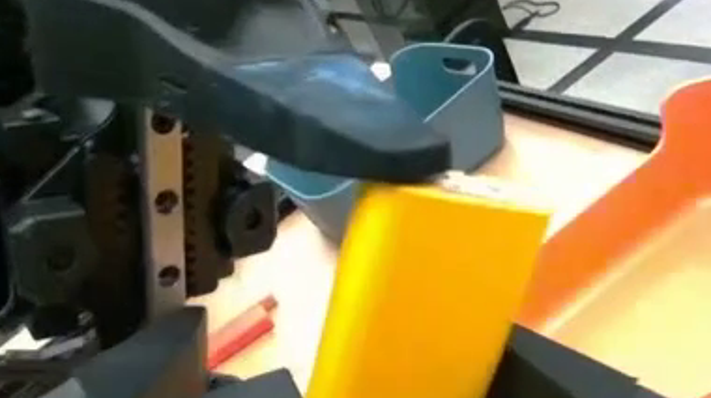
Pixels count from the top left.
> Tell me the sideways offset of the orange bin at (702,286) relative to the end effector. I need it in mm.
223 millimeters to the right
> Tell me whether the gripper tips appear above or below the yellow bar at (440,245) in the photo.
below
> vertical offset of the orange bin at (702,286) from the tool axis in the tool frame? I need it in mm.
94 millimeters down
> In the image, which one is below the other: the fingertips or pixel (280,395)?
pixel (280,395)
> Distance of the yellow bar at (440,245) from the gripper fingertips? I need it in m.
0.038 meters
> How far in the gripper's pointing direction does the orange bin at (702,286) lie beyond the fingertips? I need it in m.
0.204 meters
